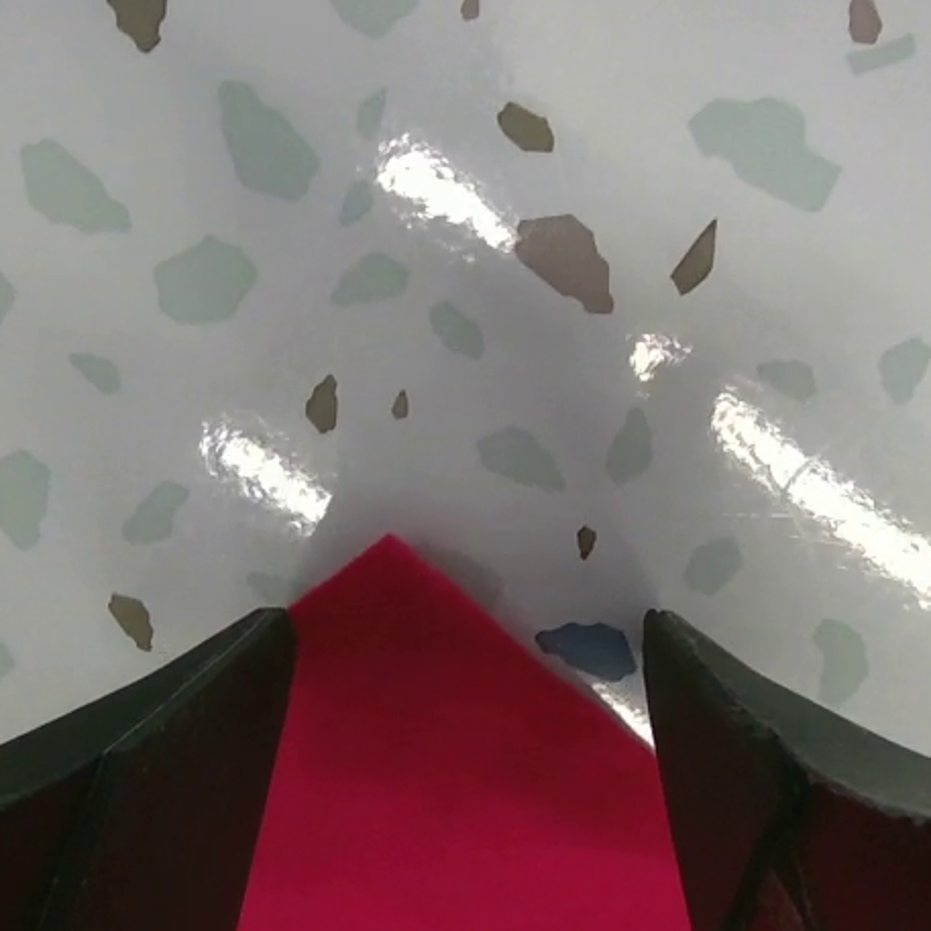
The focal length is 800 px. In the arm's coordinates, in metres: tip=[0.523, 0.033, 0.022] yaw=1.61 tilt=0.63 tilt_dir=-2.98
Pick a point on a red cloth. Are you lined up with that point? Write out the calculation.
Red cloth: pixel (465, 824)
Spot straight below the gripper: (466, 620)
Offset right in the picture: about -0.001 m
Offset up in the picture: about -0.046 m
Picture right, in the arm's axes = (cos(yaw), sin(yaw)) = (cos(1.61), sin(1.61)) = (-0.039, 0.999)
Picture up, in the arm's axes = (-sin(yaw), cos(yaw)) = (-0.999, -0.039)
Move = offset right * picture right + offset up * picture up = -0.001 * (-0.039, 0.999) + (-0.046) * (-0.999, -0.039) = (0.046, 0.001) m
Target = tip + move = (0.523, 0.033) + (0.046, 0.001) = (0.569, 0.034) m
Length of the move = sqrt(0.046^2 + 0.001^2) = 0.046 m
Lined up (within 0.02 m)? 0.046 >= 0.02, so no
